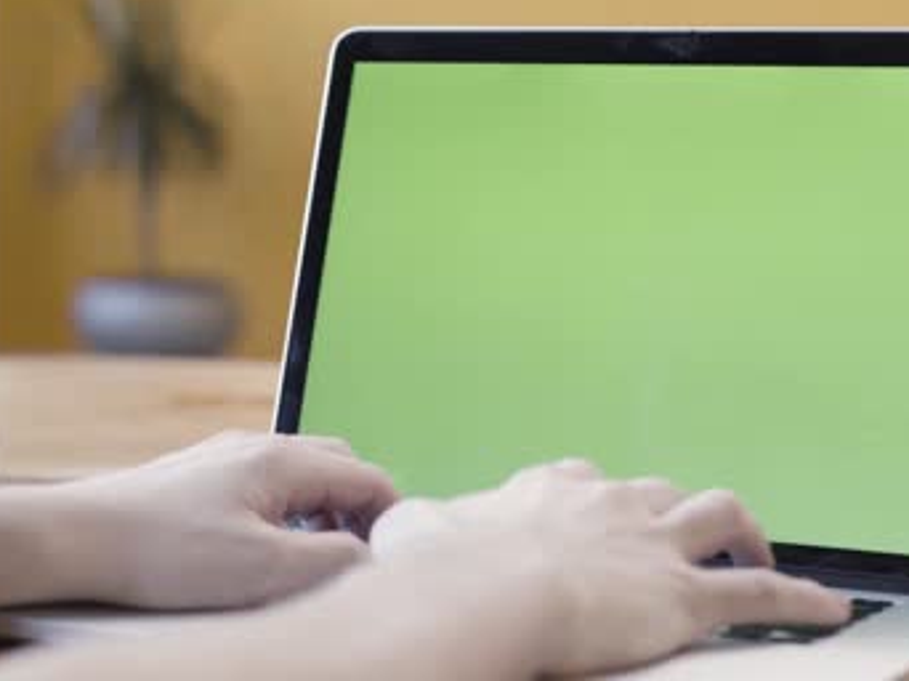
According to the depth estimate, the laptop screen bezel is 1.55 meters from the camera.
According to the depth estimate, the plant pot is 4.87 meters from the camera.
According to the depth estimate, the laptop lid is 1.55 meters from the camera.
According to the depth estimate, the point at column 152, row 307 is 4.87 meters from the camera.
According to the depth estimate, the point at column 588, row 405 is 1.55 meters from the camera.
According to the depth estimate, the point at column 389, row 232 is 1.63 meters from the camera.
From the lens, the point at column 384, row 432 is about 1.60 meters away.
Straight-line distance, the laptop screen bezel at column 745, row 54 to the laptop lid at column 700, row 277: 0.11 meters.
